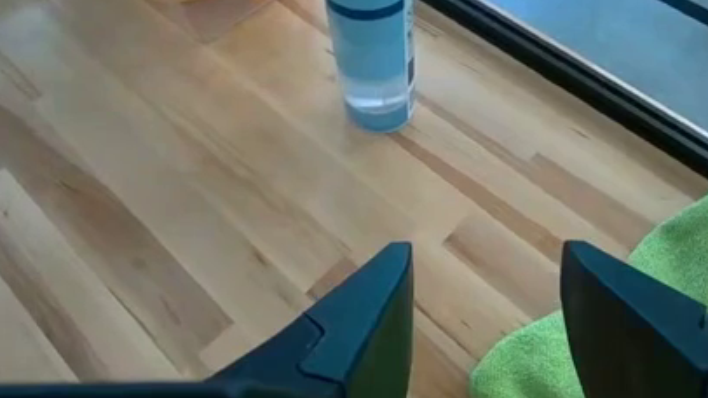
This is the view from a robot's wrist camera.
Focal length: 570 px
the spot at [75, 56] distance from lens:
0.54 m
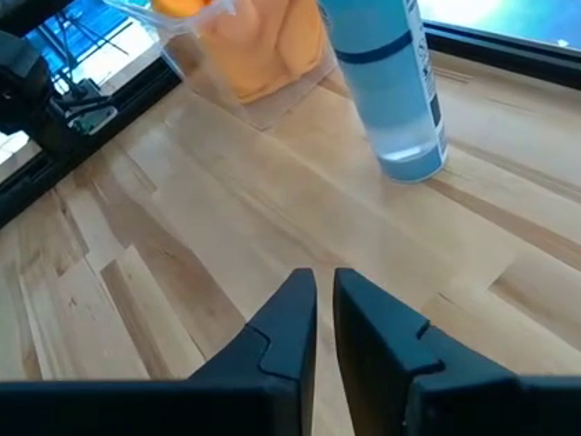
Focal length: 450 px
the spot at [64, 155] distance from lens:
0.61 m
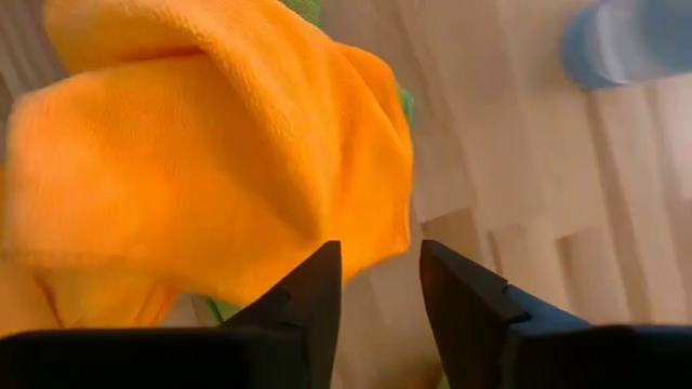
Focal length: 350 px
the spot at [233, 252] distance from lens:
0.15 m
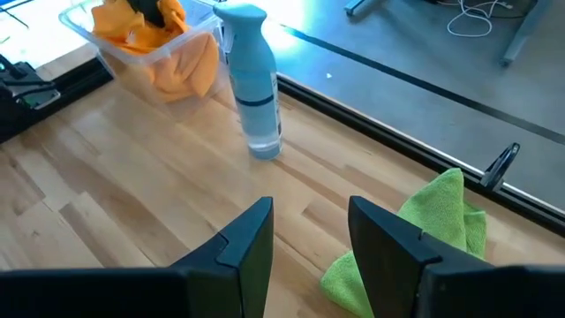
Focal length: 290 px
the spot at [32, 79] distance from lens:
0.59 m
